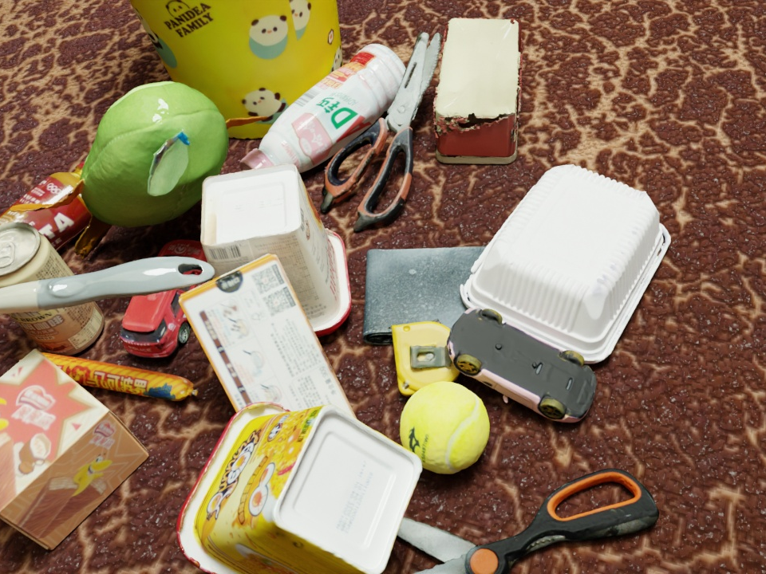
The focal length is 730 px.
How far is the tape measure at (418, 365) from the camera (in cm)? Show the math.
Edge pixels: (402, 323), (411, 395)
Real size ≈ 5.7 cm
Size in the image = √((411 − 402)² + (395 − 323)²) = 73 px
Distance = focal length × real size / size in the image = 730 × 5.7 / 73 = 57.0 cm
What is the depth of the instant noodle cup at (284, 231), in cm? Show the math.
Edge pixels: (221, 174), (323, 335)
Real size ≈ 15.8 cm
Size in the image = √((323 − 221)² + (335 − 174)²) = 191 px
Distance = focal length × real size / size in the image = 730 × 15.8 / 191 = 60.4 cm
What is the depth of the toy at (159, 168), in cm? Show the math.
Edge pixels: (205, 95), (75, 249)
Real size ≈ 17.1 cm
Size in the image = √((205 − 75)² + (249 − 95)²) = 202 px
Distance = focal length × real size / size in the image = 730 × 17.1 / 202 = 61.8 cm
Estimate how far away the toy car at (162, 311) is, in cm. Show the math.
Edge pixels: (177, 239), (151, 358)
Real size ≈ 10.6 cm
Size in the image = √((177 − 151)² + (358 − 239)²) = 122 px
Distance = focal length × real size / size in the image = 730 × 10.6 / 122 = 63.4 cm
